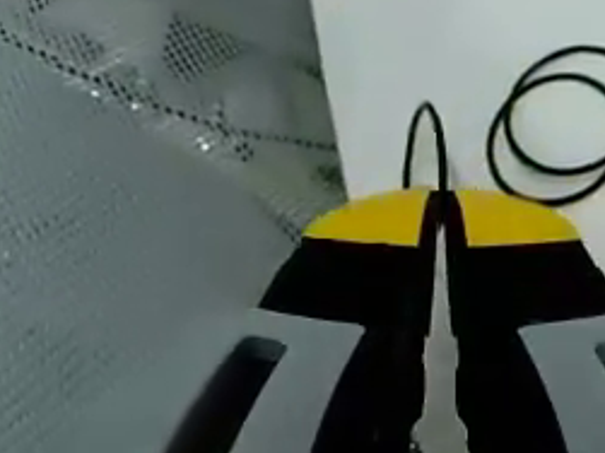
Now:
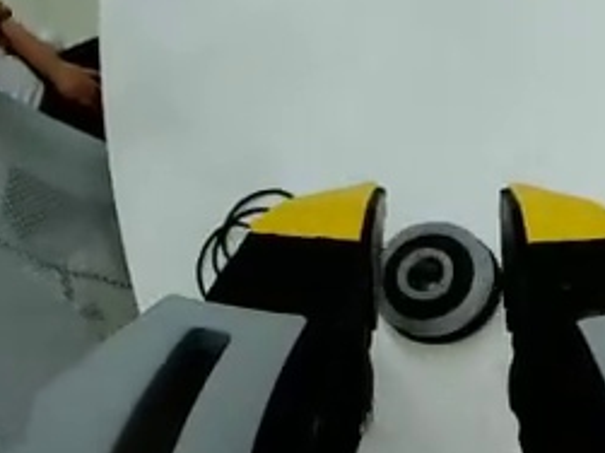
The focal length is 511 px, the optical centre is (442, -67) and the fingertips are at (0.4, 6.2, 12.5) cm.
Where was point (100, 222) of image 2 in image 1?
[297, 65]
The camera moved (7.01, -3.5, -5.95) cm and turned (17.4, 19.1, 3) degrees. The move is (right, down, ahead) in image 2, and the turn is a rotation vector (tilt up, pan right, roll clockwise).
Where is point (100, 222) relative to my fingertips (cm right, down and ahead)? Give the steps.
Match in image 1: (297, 65)
Lens distortion: too large to triangulate
Estimated depth ≈ 21.6 cm
Right of the camera ≈ -20.4 cm
Down from the camera ≈ 17.2 cm
From the fingertips = (right, down, depth) - fingertips = (-20.4, 17.2, 21.6) - (0.4, 6.2, 12.5) = (-20.8, 11.0, 9.1) cm
Would the fingertips close on that exact spot? no
